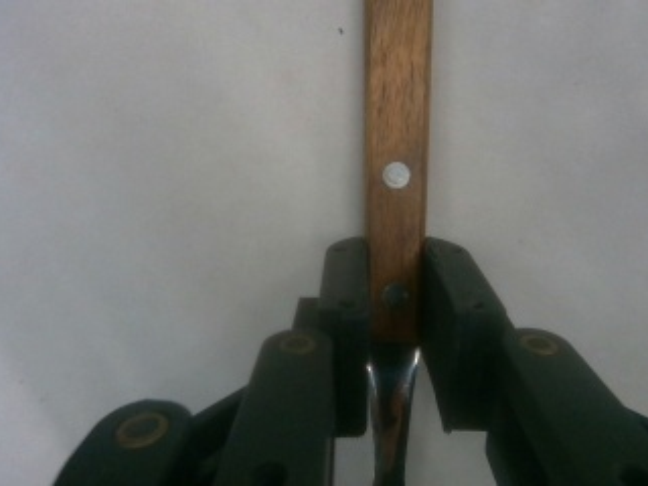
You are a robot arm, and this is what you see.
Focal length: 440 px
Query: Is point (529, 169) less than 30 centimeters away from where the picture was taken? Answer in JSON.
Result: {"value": true}
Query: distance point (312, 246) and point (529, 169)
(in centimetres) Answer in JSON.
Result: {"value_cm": 5.8}
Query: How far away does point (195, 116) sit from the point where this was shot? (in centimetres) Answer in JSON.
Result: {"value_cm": 11.3}
